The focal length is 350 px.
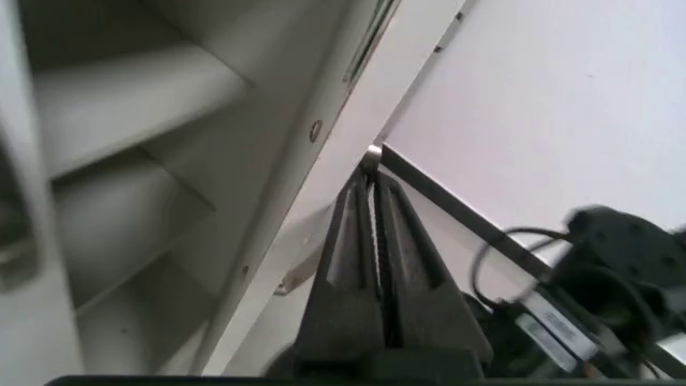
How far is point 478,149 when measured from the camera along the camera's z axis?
3.540ft

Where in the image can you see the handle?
(15, 262)
